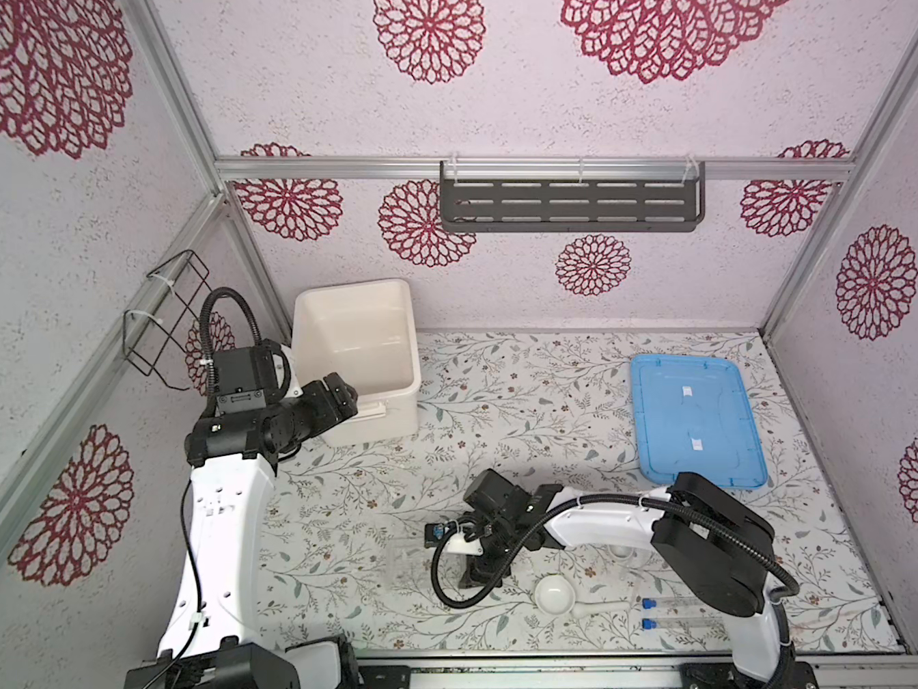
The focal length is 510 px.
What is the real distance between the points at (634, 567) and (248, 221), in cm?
100.5
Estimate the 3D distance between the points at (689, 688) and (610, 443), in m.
0.438
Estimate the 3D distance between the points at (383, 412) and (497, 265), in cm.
44.2
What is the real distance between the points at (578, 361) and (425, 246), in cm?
43.0
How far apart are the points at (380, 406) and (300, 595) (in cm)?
34.2
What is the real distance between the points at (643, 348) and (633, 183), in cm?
39.4
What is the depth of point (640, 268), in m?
1.155
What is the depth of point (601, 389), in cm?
113.6
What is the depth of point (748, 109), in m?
0.888
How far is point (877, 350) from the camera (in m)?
0.940
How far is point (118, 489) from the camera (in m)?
0.743
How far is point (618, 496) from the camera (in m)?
0.594
